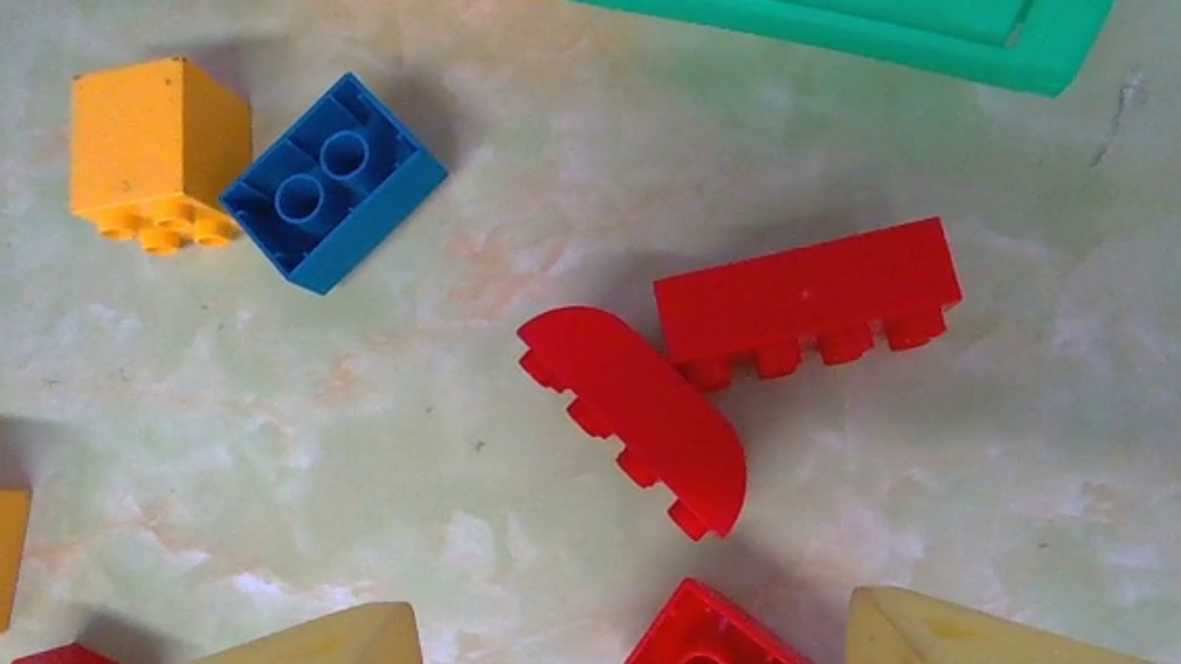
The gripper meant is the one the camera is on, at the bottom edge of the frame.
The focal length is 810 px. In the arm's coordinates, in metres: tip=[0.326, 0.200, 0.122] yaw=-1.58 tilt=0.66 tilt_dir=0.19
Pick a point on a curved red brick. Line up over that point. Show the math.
Curved red brick: pixel (634, 419)
Spot straight below the gripper: (697, 558)
Offset right in the picture ≈ -0.010 m
Offset up in the picture ≈ 0.031 m
Picture right, in the arm's axes = (cos(yaw), sin(yaw)) = (cos(-1.58), sin(-1.58)) = (-0.009, -1.000)
Picture up, in the arm's axes = (-sin(yaw), cos(yaw)) = (1.000, -0.009)
Move = offset right · picture right + offset up · picture up = -0.010 · (-0.009, -1.000) + 0.031 · (1.000, -0.009) = (0.031, 0.010) m
New position = tip + move = (0.326, 0.200) + (0.031, 0.010) = (0.357, 0.210) m
Distance to move = √(0.031² + 0.010²) = 0.033 m
Lined up before the move (within 0.02 m)? 0.033 ≥ 0.02, so no
